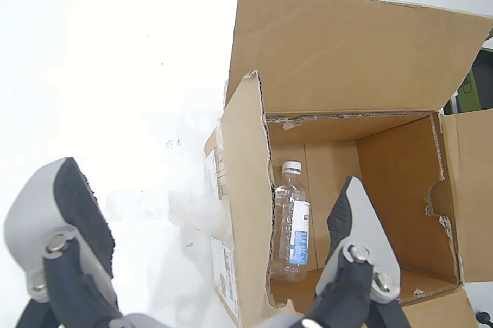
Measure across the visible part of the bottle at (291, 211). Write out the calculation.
True span ≈ 18.5 cm
Endpoints: (288, 281), (294, 161)
Span in the image = √((294 - 288)² + (281 - 161)²) = 120 px
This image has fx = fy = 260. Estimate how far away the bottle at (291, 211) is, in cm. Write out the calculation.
Depth = focal length × true span / span in the image = 260 × 18.5 / 120 = 40.1 cm
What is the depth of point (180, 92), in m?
0.440
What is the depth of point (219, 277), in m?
0.365
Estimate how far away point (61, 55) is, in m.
0.410
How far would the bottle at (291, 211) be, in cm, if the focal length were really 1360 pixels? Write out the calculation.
Depth = focal length × true span / span in the image = 1360 × 18.5 / 120 = 209.7 cm
